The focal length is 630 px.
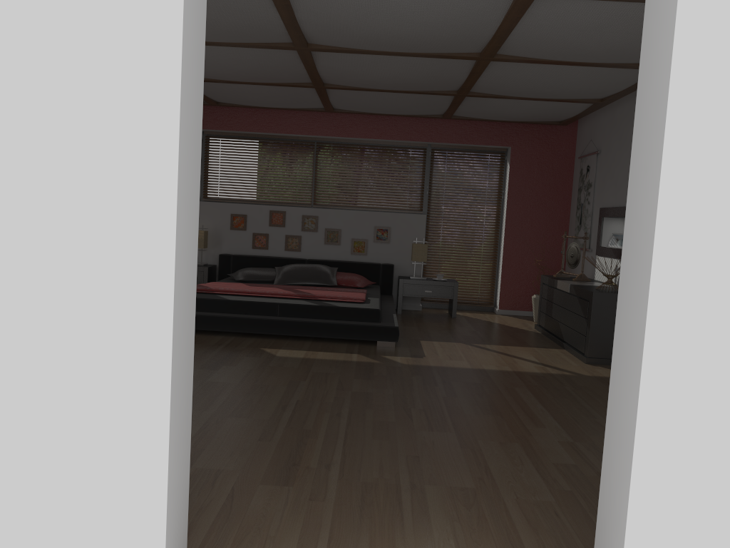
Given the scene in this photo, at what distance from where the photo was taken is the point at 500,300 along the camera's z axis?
8.02 meters

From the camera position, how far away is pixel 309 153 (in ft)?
26.6

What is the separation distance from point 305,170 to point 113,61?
21.6 ft

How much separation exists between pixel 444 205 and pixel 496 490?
227 inches

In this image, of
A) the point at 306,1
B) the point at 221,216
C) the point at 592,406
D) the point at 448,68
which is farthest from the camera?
the point at 221,216

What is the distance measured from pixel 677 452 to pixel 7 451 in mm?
1741

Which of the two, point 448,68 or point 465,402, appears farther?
point 448,68

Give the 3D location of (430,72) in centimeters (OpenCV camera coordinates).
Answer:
(54, -167, 524)

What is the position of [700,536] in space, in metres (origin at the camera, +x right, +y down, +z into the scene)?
(0.87, 0.68, 1.64)

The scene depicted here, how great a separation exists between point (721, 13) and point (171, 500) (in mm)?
1865

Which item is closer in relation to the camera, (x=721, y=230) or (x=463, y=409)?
(x=721, y=230)

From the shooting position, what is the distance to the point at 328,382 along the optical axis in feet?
13.8

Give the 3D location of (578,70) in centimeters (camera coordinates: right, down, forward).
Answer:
(167, -159, 495)

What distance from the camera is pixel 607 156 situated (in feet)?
22.0

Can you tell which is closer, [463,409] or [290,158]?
[463,409]

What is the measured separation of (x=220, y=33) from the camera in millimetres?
4424

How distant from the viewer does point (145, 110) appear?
158cm

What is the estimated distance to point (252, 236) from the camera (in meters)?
7.90

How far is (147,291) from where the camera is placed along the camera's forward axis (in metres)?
1.62

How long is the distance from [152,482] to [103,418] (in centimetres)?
21

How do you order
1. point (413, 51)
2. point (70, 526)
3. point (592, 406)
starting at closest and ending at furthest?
1. point (70, 526)
2. point (592, 406)
3. point (413, 51)

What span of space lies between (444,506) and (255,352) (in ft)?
9.17

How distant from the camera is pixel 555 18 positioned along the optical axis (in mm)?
3778
